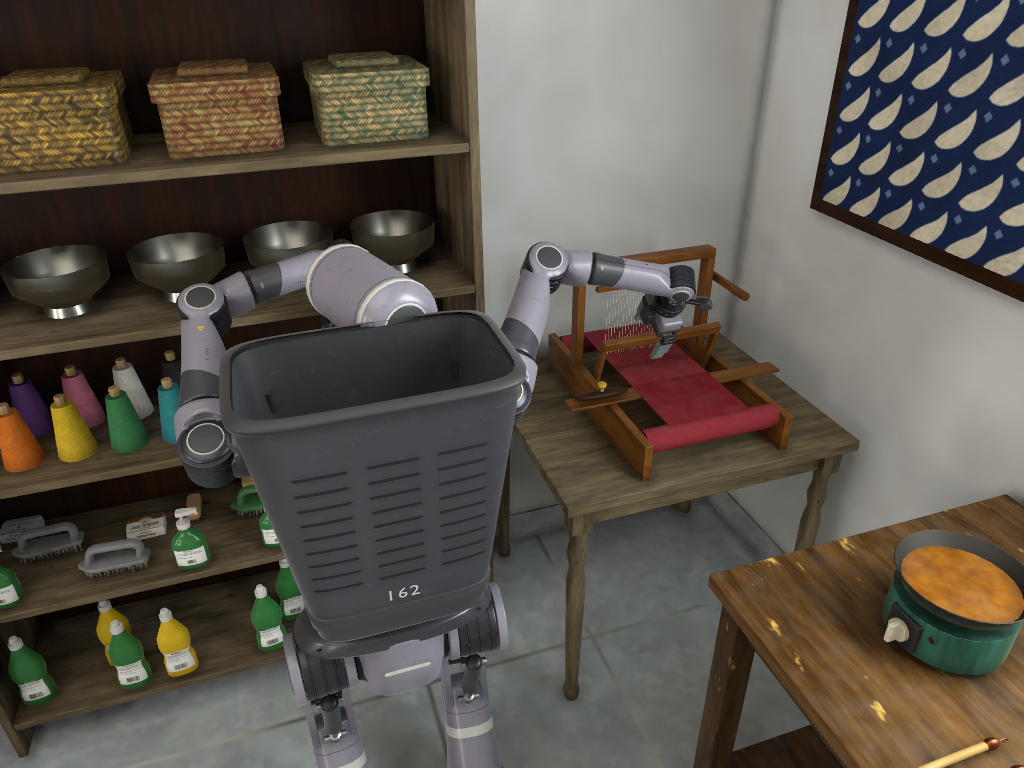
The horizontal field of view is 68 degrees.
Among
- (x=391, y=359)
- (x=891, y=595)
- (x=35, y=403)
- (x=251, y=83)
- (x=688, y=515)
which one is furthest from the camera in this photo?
(x=688, y=515)

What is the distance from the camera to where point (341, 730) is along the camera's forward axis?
64.75 inches

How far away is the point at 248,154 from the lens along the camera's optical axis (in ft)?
4.95

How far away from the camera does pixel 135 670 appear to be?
6.497ft

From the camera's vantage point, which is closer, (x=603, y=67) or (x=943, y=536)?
(x=943, y=536)

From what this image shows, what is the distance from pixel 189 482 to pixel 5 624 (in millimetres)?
565

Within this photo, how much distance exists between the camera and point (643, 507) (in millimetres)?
1831

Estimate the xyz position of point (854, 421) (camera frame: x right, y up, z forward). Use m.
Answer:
(0.918, -0.100, 2.024)

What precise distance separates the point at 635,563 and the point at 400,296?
67.80 inches

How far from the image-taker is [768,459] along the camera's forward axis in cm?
184.9

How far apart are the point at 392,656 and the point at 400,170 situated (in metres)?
1.18

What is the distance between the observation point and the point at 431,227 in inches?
69.46

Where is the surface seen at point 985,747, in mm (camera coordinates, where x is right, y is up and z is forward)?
(681, -523, 1087)

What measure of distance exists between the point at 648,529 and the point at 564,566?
0.36 m

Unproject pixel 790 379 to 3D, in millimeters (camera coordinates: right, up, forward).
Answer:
(831, 13, 2256)

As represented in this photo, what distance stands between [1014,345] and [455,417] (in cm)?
124.9

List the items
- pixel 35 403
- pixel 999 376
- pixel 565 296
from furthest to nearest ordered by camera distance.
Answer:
pixel 565 296 > pixel 35 403 > pixel 999 376

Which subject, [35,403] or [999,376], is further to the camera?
[35,403]

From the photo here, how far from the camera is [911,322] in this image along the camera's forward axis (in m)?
1.78

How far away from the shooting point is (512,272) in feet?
7.11

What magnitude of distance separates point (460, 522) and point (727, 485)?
3.368ft

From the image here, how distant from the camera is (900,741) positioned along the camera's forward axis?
1110 millimetres

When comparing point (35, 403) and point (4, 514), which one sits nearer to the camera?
point (35, 403)
